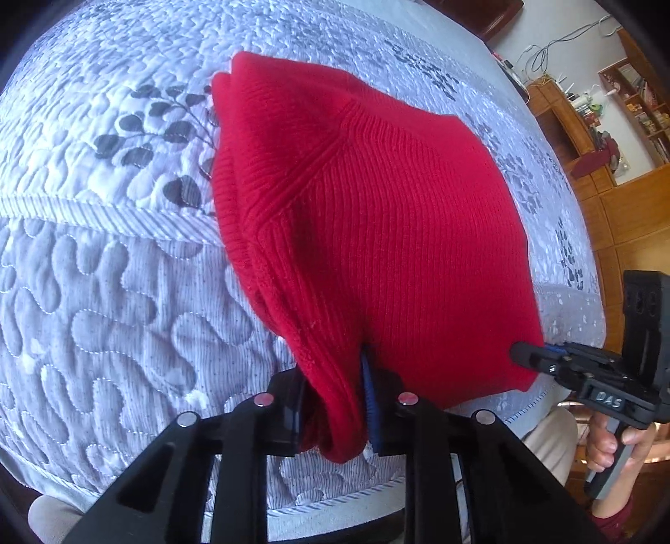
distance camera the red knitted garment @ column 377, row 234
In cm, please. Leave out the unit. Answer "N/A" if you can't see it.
12.6

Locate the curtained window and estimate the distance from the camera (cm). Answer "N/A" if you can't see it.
N/A

